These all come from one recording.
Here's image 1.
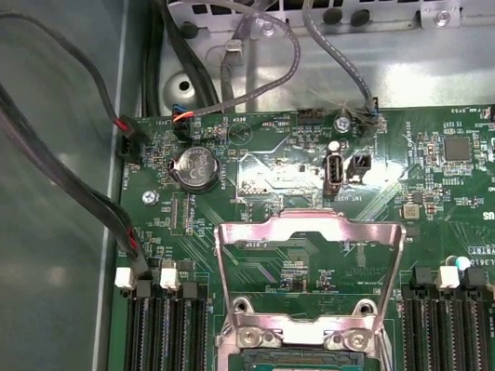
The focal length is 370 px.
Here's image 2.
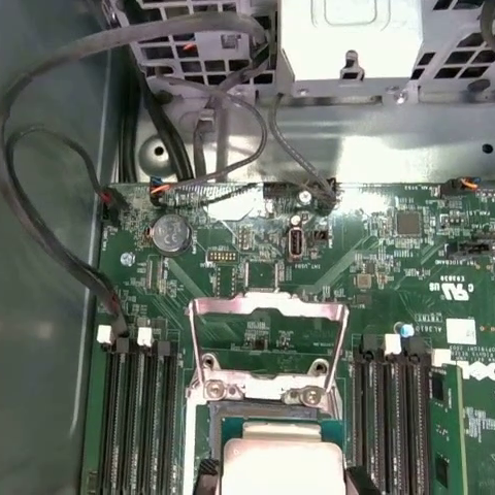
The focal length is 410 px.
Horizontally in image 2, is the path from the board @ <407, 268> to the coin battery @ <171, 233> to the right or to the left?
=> left
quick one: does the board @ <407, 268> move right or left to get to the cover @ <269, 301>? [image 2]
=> left
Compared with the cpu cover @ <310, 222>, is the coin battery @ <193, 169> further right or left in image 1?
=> left
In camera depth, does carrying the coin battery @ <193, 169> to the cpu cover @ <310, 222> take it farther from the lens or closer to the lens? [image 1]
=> closer
